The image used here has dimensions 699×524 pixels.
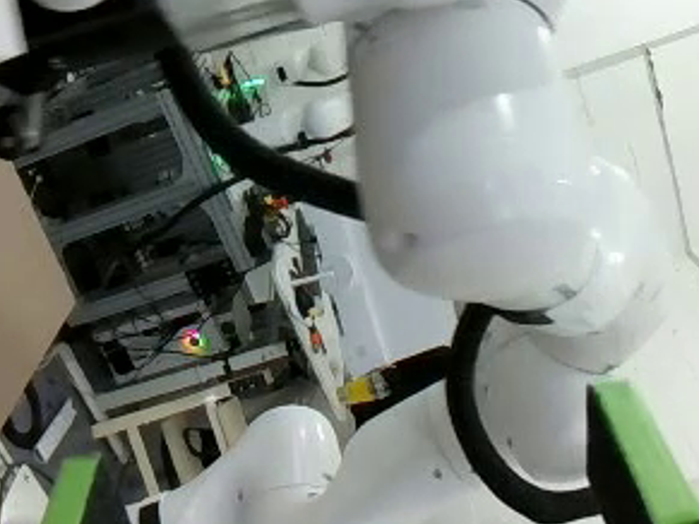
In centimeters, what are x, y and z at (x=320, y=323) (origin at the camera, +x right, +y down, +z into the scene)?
(-9.2, 19.9, 281.5)

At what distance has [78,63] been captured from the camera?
1.100ft

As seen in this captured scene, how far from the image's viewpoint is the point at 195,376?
299.7 cm

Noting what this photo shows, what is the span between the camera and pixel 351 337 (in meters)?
2.796

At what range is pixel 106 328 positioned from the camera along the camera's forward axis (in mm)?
2979

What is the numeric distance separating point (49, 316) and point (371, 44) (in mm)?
708

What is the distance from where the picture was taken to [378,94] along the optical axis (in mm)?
339

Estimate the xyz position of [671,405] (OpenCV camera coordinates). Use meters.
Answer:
(1.485, 0.678, 3.831)

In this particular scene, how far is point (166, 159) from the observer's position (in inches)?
107.95

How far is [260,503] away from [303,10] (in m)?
0.610

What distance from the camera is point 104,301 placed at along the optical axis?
289.9 cm

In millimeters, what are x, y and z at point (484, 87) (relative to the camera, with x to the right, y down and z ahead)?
(51, -65, 320)

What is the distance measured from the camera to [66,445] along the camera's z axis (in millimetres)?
2624

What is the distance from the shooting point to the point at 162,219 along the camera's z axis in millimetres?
2858

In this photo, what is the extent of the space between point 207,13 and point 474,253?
0.136 m

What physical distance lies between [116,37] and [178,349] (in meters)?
2.758

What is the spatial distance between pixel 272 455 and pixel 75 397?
210.9cm
